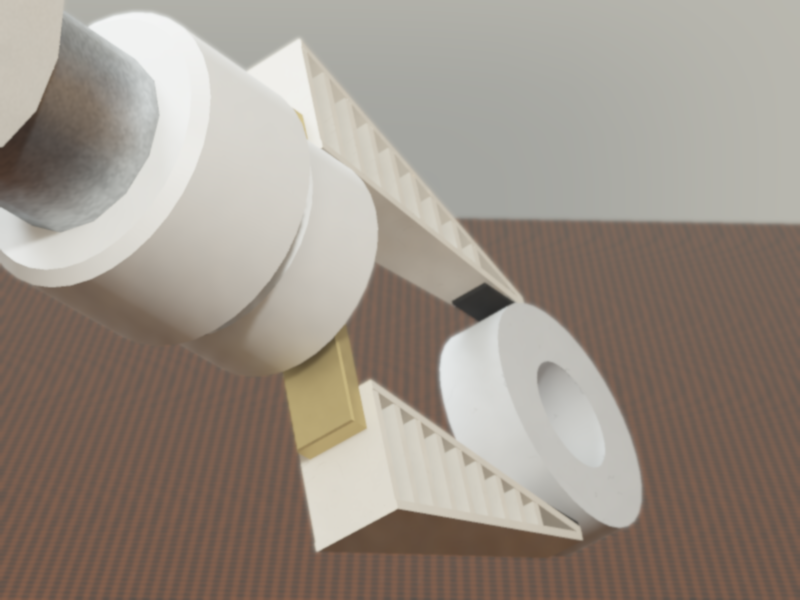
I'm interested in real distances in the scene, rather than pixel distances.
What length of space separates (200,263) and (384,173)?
0.130 metres

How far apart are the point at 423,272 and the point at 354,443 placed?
10.7 cm

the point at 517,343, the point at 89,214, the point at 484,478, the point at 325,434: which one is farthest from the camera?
the point at 517,343

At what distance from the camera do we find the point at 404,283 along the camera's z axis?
422.0 cm

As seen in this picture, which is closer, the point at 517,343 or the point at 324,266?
the point at 324,266

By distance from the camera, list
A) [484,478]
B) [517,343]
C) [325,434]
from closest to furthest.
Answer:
[325,434] < [484,478] < [517,343]

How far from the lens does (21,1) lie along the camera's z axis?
1.937 feet

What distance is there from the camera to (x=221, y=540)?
3.122 meters

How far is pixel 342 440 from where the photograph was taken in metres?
0.676

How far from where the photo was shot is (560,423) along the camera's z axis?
796 mm

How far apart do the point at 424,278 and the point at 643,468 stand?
2.637m

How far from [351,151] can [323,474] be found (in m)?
0.102

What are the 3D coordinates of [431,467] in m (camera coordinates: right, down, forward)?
(0.008, 0.041, 0.697)

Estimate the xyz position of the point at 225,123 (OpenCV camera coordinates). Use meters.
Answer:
(-0.038, -0.039, 0.632)

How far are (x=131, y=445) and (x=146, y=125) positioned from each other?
2.837 metres

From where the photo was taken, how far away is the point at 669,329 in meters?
3.993

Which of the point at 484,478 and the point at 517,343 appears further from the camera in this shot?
the point at 517,343

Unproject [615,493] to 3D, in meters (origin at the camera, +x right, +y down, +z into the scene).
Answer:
(0.058, 0.052, 0.777)

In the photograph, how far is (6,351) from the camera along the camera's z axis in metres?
3.836

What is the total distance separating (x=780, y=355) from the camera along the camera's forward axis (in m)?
3.872

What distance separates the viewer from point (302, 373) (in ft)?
2.249

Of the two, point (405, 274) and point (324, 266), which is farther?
point (405, 274)

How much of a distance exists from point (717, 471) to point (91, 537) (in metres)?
0.757
